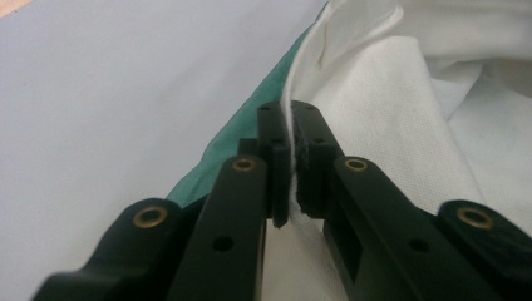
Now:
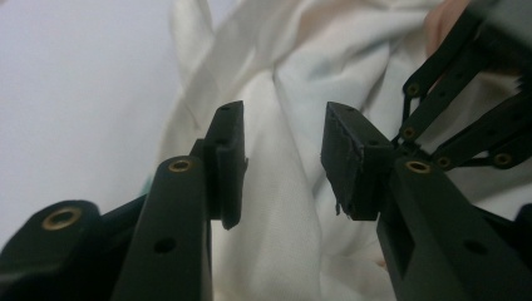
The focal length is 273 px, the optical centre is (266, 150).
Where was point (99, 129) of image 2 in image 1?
[216, 75]
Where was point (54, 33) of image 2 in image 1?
out of view
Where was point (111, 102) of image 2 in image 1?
[229, 53]
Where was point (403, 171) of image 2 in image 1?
on the gripper
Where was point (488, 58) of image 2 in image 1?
moved
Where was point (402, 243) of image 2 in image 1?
on the gripper
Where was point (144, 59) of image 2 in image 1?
[265, 22]
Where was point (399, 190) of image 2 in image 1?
on the gripper
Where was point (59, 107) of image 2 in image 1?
[179, 46]
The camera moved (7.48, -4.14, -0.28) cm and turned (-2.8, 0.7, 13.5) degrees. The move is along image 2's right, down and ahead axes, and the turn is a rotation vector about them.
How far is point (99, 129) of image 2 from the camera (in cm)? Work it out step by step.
Same point in image 1: (216, 75)
Lens distortion: small
Without the rotation = (216, 75) rotated by (2.8, -0.7, -13.5) degrees = (194, 75)
Shift in x = 194 - 99 = 95 px
Pixels from centre = 194 - 266 = -72 px
Depth = (focal length * move right - pixels from centre * move ahead) / shift = (273 * 7.48 - (-72) * (-0.28)) / 95 = (2042.04 - 20.16) / 95 = 2021.88 / 95 = 21.3 cm
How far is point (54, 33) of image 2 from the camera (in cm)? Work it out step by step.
Same point in image 1: out of view, so can't triangulate
Depth ≈ 24.9 cm
